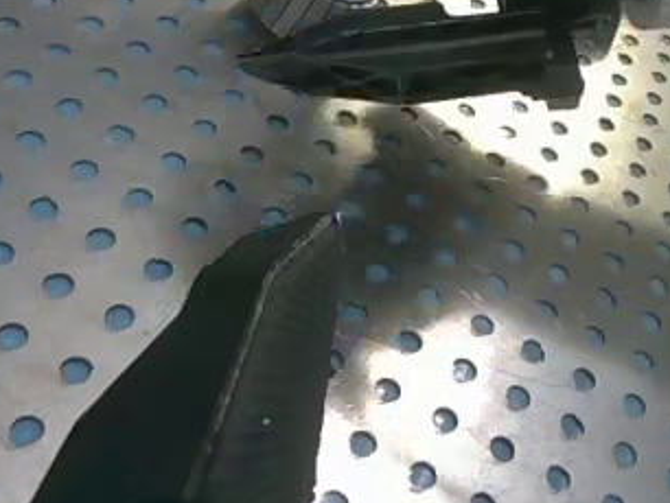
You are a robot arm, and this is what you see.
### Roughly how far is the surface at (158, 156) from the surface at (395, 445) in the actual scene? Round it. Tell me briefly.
That's roughly 9 cm.

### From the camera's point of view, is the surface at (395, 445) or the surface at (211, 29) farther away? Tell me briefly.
The more distant is the surface at (211, 29).

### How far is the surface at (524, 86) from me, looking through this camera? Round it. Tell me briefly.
It's roughly 24 cm from the lens.

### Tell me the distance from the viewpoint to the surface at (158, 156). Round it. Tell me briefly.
About 23 cm.

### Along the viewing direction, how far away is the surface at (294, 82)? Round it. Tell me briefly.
23 cm.

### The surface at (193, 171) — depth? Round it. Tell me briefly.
About 23 cm from the camera.

